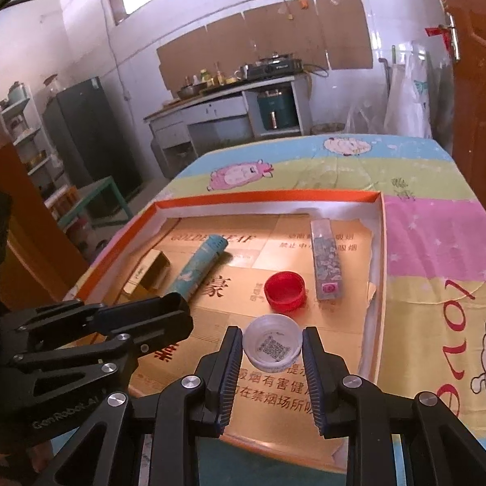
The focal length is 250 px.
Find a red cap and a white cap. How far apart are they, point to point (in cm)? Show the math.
Red cap: at (285, 291), depth ≈ 19.3 cm
White cap: at (274, 348), depth ≈ 12.6 cm
Gap across the image ≈ 2.5 cm
Depth gap = 19.3 - 12.6 = 6.7 cm
Straight-line distance = sqrt(gap across the image^2 + depth gap^2) = sqrt(2.5^2 + 6.7^2) = 7.2 cm
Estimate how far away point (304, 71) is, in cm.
133.3
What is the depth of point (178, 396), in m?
0.066
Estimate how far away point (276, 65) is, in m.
1.130
